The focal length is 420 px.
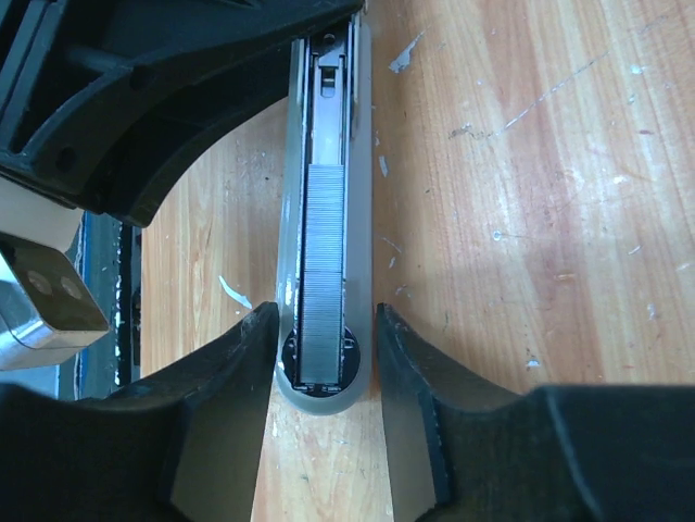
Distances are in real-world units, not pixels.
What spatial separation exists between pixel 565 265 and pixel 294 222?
83mm

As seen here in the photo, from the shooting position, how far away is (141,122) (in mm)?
168

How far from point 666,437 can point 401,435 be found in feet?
0.176

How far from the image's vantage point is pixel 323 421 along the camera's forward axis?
0.567 feet

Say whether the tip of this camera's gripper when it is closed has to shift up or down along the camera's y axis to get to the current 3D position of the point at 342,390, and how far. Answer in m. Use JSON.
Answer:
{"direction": "down", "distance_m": 0.021}

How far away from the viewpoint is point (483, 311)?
13.3cm

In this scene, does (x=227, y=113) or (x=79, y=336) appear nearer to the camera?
(x=79, y=336)

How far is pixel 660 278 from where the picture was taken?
10.5 centimetres

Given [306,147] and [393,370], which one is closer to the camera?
[393,370]

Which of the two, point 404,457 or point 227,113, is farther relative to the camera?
point 227,113

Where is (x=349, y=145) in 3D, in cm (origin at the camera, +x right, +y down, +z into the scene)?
(0.2, -3.8, 14.2)

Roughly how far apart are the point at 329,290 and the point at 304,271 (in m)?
0.010

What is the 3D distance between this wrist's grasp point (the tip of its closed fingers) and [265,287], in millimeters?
65

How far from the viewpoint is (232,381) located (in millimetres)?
85

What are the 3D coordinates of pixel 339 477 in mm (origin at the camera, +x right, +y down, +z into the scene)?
(-2, 86, 164)

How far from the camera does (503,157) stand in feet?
0.439

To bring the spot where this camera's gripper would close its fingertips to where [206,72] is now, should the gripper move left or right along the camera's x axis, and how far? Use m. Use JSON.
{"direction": "left", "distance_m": 0.038}

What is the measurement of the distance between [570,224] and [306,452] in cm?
13.5

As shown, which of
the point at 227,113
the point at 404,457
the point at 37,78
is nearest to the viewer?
the point at 404,457

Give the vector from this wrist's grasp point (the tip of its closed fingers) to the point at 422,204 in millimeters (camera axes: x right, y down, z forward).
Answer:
(35, -39, 3)

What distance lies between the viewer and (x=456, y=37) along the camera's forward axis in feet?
0.489

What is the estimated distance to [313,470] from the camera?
174mm

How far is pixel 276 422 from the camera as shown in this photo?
7.51 inches

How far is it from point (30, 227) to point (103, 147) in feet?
0.155

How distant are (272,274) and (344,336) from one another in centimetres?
8.1

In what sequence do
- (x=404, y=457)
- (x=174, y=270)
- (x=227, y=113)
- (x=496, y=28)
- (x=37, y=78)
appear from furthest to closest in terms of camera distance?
(x=174, y=270), (x=227, y=113), (x=496, y=28), (x=37, y=78), (x=404, y=457)

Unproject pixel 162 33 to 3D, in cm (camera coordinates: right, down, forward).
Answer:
(-5.7, -7.0, 13.1)
